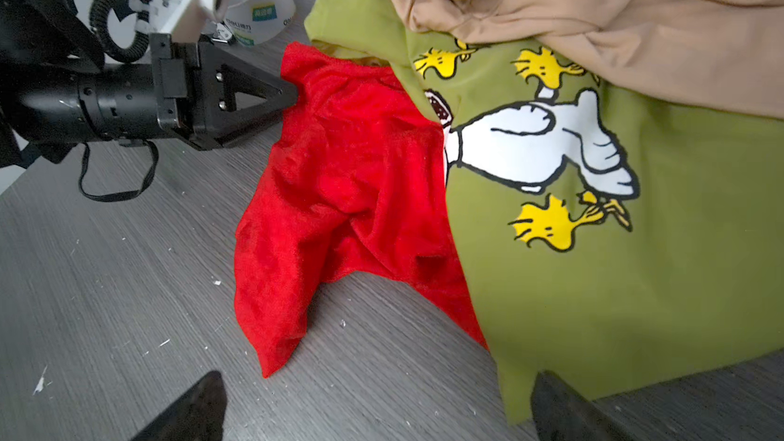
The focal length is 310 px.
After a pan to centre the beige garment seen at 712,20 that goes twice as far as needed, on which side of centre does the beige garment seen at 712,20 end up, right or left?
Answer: Left
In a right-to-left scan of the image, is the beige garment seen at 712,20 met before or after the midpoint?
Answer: Before
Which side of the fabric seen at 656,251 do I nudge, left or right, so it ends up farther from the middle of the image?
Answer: Left
